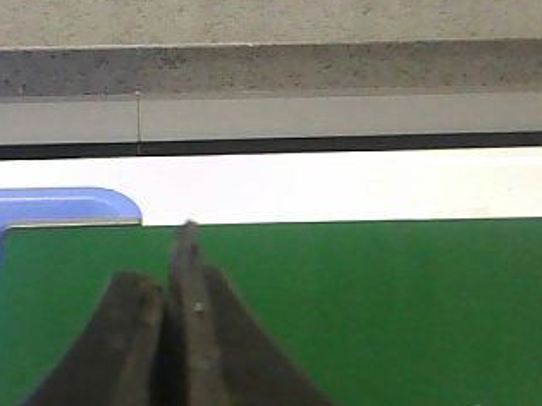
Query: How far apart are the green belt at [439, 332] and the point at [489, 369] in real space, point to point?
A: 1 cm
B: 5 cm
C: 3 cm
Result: C
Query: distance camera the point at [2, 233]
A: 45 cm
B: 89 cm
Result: A
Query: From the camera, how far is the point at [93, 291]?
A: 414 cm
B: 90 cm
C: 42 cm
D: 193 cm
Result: C
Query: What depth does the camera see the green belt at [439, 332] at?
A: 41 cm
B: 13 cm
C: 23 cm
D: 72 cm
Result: A
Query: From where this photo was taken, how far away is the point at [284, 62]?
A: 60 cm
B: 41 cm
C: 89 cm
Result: A
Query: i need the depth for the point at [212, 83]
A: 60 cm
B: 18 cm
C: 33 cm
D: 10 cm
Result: A
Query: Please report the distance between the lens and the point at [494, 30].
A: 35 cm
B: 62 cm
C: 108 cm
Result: B
